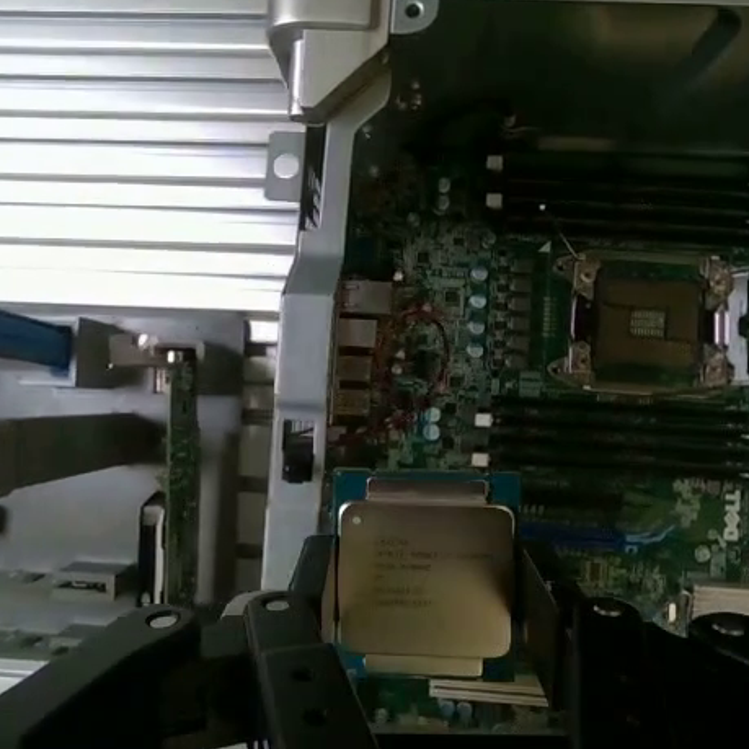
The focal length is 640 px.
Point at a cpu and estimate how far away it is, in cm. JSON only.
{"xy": [418, 585], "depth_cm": 13.8}
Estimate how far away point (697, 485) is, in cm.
34.4
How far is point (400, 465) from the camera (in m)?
0.354
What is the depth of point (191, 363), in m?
0.328
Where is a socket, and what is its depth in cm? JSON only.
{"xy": [645, 319], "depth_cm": 34.5}
